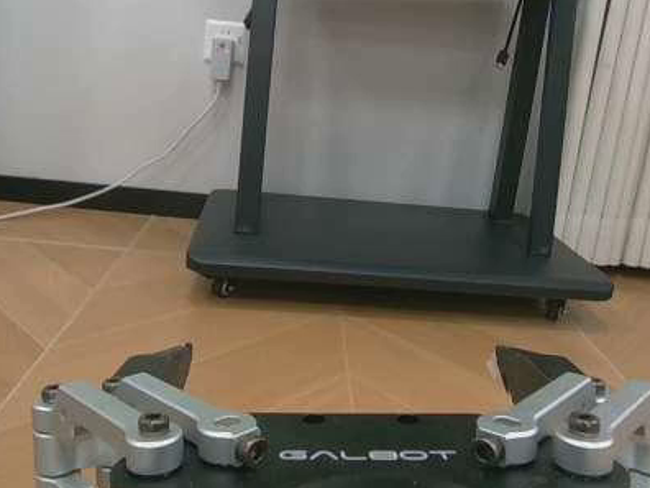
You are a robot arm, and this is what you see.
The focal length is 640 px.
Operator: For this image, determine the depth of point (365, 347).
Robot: 94.7 cm
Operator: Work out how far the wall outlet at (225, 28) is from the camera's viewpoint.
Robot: 131.8 cm
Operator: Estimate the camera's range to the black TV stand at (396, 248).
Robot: 111.9 cm
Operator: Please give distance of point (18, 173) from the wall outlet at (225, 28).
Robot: 56.4 cm
